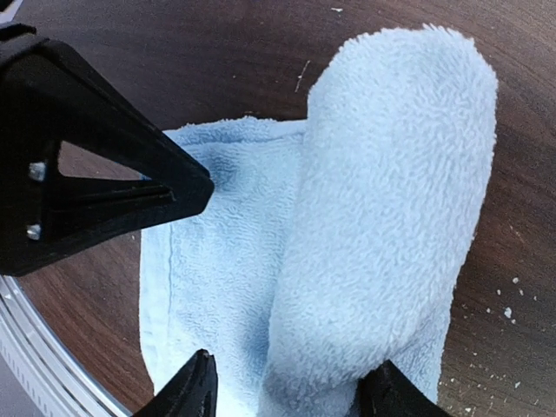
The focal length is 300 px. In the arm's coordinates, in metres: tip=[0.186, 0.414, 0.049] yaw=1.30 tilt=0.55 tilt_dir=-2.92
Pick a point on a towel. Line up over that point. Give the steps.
Towel: at (252, 268)
Spot straight below the gripper: (309, 330)
Error right in the image ~ -0.022 m
Error up in the image ~ 0.030 m
Image right, in the arm's axes = (cos(yaw), sin(yaw)) = (cos(1.30), sin(1.30)) = (0.267, 0.964)
Image up, in the arm's axes = (-sin(yaw), cos(yaw)) = (-0.964, 0.267)
Move = error right * image right + error up * image up = -0.022 * (0.267, 0.964) + 0.030 * (-0.964, 0.267) = (-0.035, -0.013) m
Goal = tip + move = (0.186, 0.414) + (-0.035, -0.013) = (0.151, 0.401) m
Length of the move = sqrt((-0.035)**2 + (-0.013)**2) = 0.037 m
Lined up before the move (within 0.02 m)? 0.037 >= 0.02, so no
